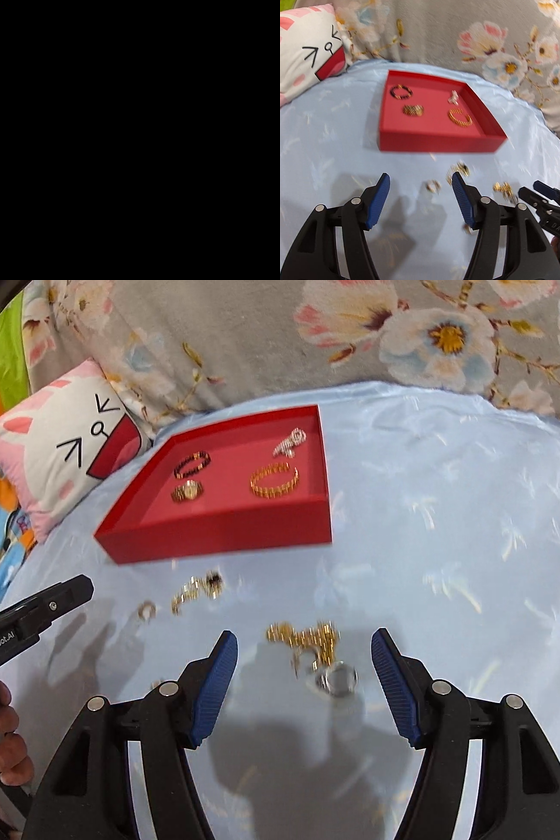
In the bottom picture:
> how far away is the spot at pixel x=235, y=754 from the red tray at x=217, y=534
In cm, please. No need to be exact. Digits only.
17
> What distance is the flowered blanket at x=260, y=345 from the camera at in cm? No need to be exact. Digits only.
38
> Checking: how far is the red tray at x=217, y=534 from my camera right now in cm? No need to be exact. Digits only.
22
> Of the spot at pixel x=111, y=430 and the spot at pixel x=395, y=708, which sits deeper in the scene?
spot at pixel x=111, y=430
